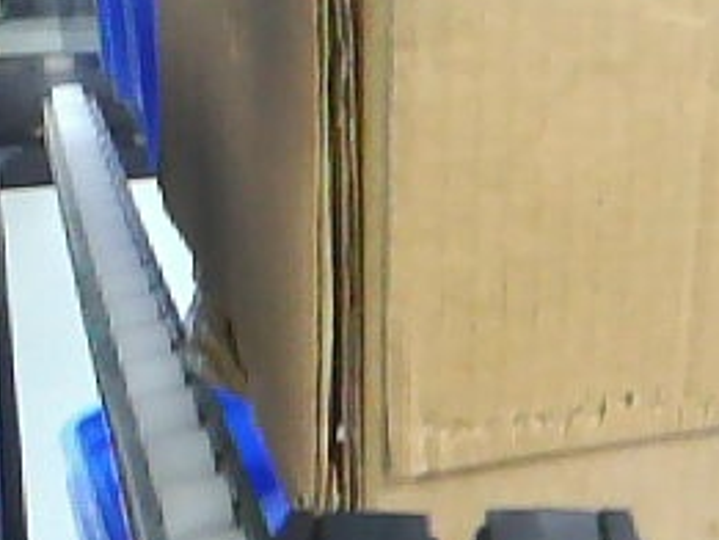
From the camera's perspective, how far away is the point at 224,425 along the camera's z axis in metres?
0.492

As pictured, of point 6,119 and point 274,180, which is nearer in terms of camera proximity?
point 274,180

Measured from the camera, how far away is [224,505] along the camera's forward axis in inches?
17.70

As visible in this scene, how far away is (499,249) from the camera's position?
327mm

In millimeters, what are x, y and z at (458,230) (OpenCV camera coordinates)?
(24, -9, 321)

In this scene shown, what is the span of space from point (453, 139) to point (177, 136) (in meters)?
0.232

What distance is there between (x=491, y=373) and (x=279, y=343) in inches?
2.64

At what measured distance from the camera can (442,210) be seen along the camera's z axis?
318 mm

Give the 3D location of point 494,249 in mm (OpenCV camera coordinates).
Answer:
(33, -5, 326)

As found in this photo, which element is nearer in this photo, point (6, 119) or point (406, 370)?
point (406, 370)

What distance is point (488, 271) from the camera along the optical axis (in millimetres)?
328

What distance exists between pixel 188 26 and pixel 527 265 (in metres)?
0.192

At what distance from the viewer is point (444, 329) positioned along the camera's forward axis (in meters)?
0.330

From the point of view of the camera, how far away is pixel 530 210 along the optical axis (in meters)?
0.325

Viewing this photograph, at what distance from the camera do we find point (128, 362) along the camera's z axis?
21.85 inches

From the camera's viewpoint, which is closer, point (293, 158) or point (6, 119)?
point (293, 158)

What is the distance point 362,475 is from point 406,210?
7.1 cm

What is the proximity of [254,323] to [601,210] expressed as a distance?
0.392ft

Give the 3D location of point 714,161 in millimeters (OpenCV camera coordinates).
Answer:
(90, -27, 337)

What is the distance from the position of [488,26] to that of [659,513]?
150 mm

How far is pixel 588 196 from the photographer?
0.329 metres
